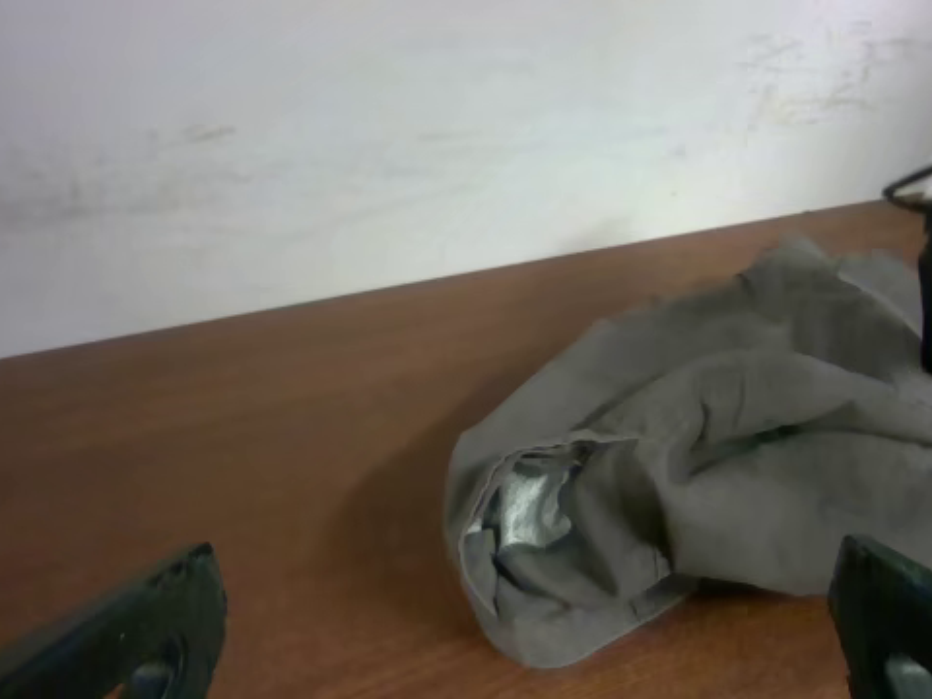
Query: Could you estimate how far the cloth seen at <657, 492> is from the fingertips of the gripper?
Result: 21 cm
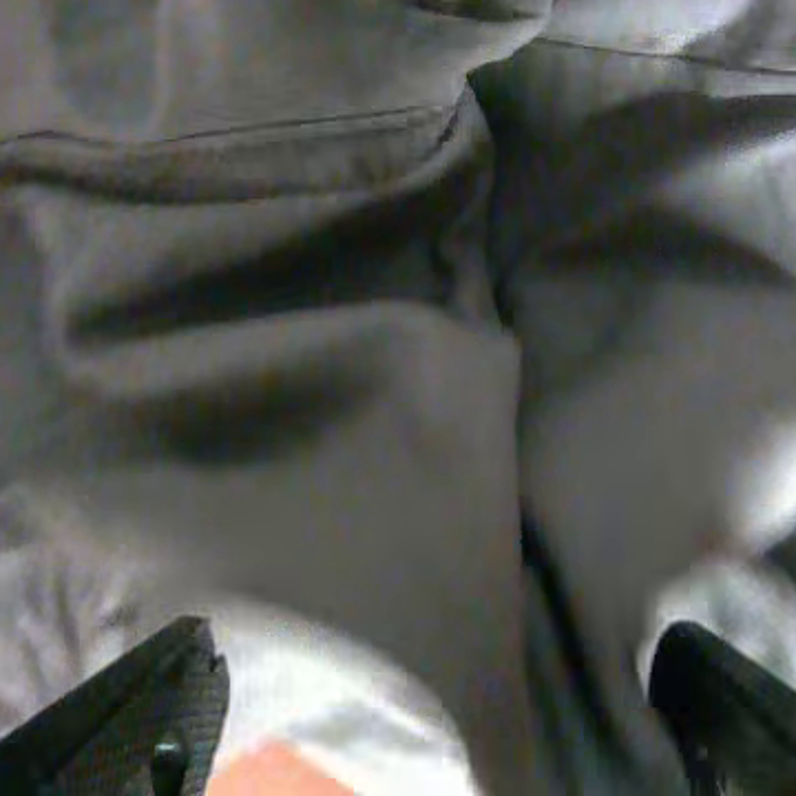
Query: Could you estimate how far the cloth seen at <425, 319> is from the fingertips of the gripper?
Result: 9 cm
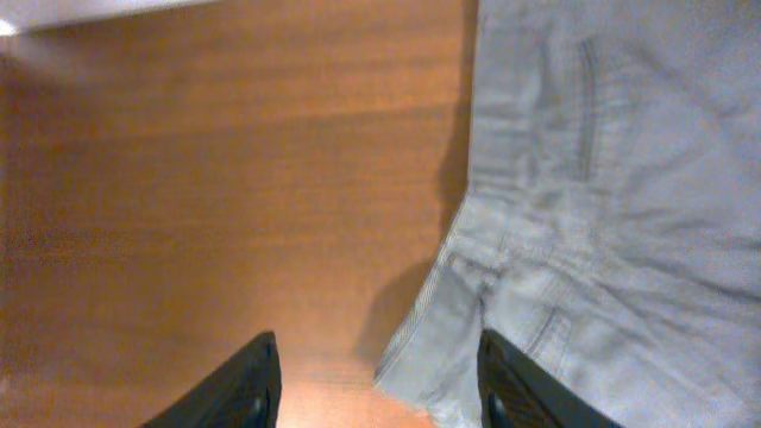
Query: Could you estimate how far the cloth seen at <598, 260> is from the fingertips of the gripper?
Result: 29 cm
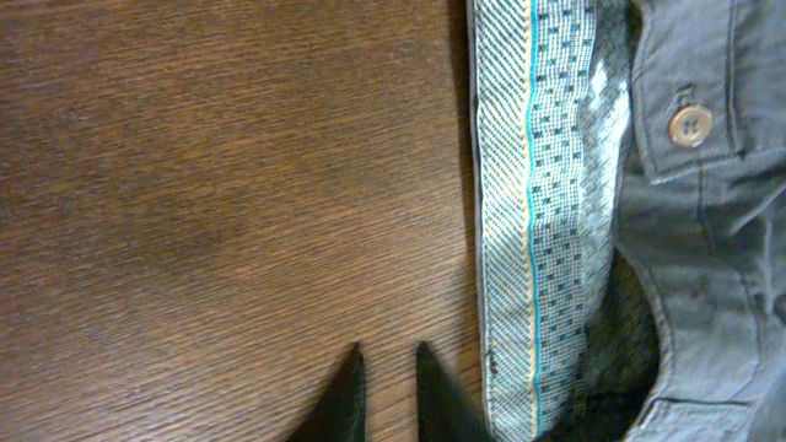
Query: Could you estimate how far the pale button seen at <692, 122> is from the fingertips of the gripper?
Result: 15 cm
